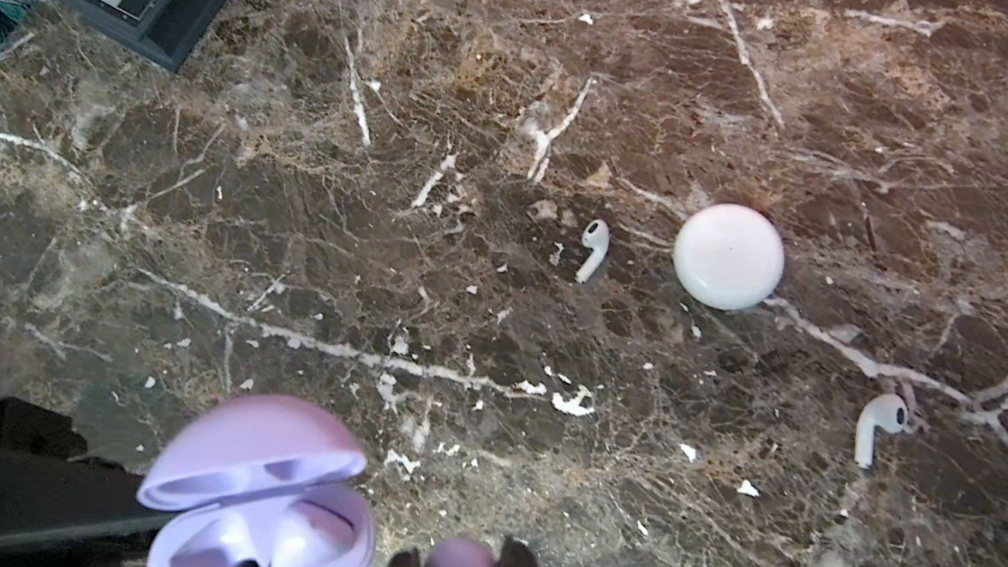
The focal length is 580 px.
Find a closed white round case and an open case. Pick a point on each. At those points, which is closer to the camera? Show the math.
Closed white round case: at (730, 258), depth ≈ 28.0 cm
Open case: at (259, 545), depth ≈ 12.7 cm
Depths: 12.7 < 28.0
Closer: open case
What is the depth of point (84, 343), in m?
0.385
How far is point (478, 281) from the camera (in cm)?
32.9
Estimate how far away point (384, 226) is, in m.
0.355
